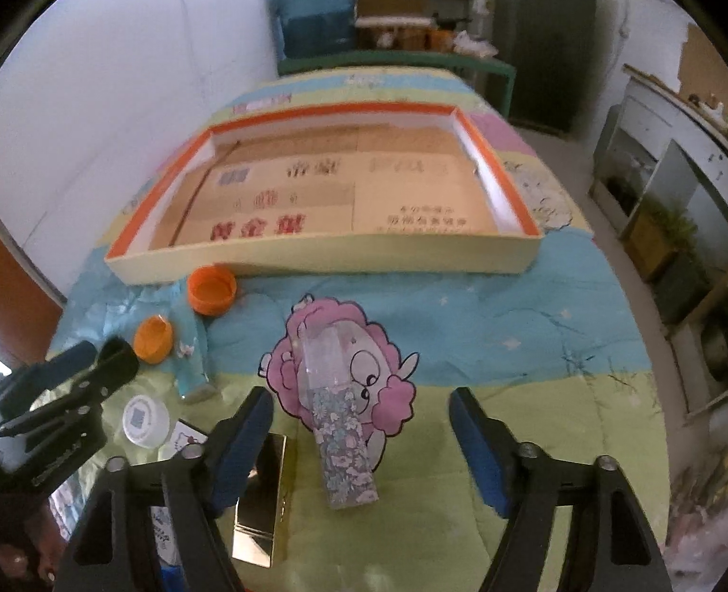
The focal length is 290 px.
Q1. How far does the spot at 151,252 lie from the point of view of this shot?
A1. 6.0 in.

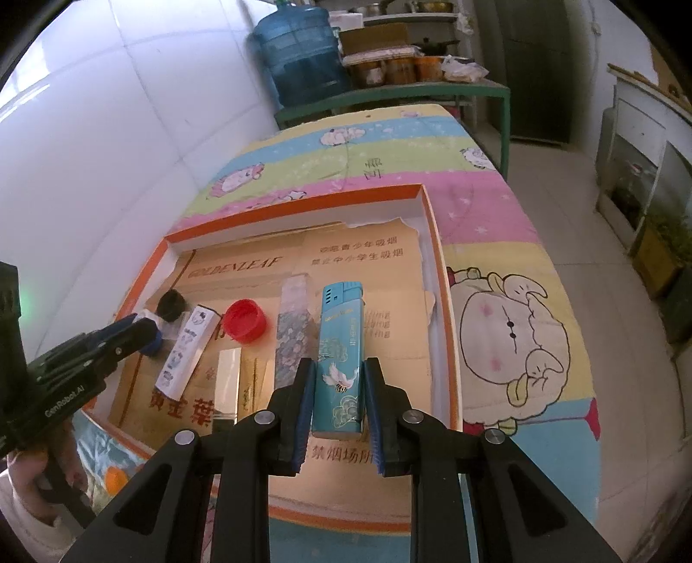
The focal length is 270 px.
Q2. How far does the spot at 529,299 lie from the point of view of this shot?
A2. 5.8 in.

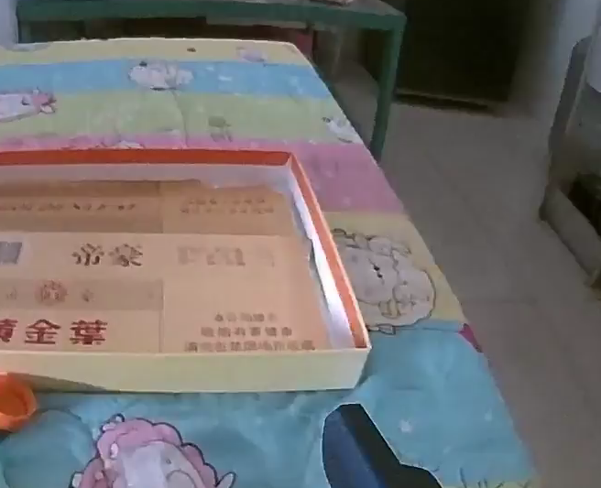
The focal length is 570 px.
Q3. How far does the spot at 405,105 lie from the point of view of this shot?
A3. 87.5 in.

